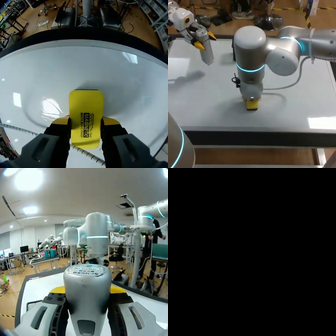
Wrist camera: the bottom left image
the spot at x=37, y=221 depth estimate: 3.5 m
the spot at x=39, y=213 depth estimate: 2.8 m
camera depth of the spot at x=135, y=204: 2.1 m
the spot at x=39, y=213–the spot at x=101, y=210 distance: 3.2 m
